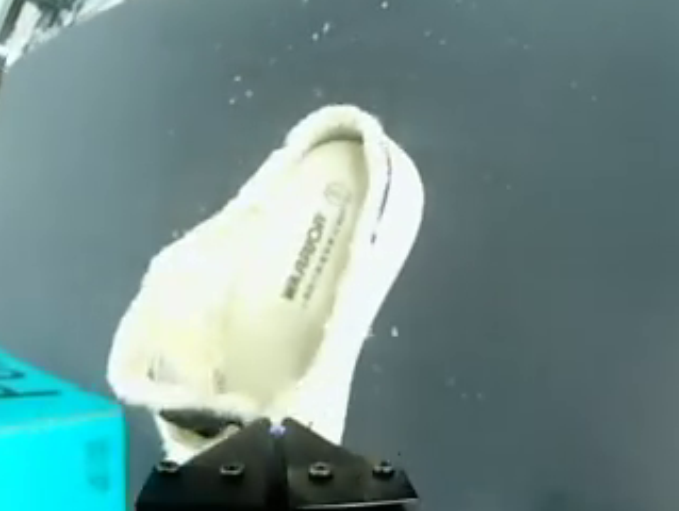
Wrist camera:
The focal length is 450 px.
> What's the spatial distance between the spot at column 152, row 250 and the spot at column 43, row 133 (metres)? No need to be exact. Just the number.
0.26
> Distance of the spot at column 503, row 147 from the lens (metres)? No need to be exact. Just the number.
0.24
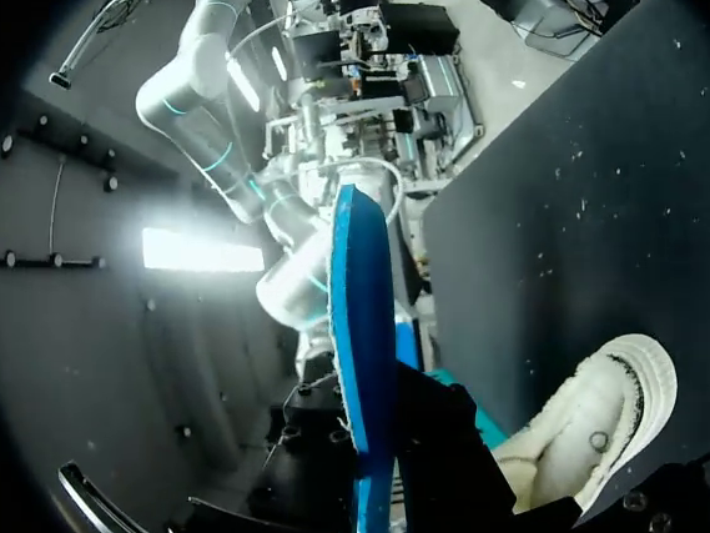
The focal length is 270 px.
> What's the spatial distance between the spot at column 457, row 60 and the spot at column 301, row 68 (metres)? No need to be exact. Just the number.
1.25
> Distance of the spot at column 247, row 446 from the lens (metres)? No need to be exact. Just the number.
3.33
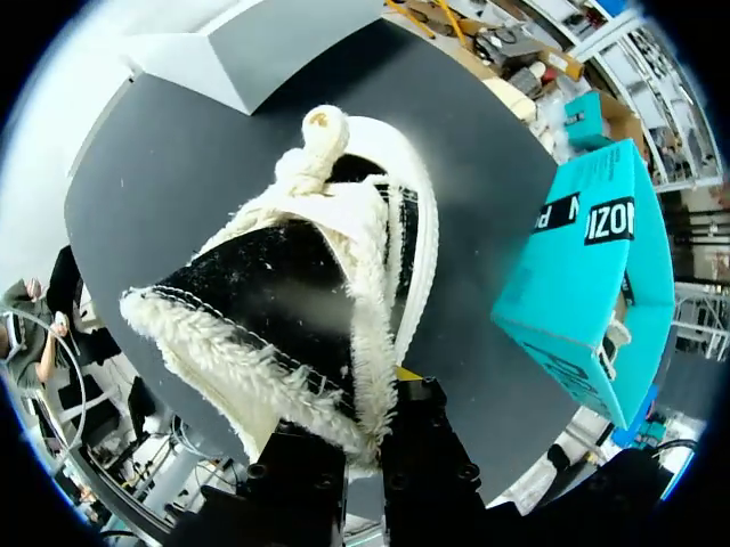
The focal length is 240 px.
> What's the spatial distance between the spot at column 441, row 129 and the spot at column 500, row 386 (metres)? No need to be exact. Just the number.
0.35
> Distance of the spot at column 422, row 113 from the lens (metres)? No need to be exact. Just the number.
0.25
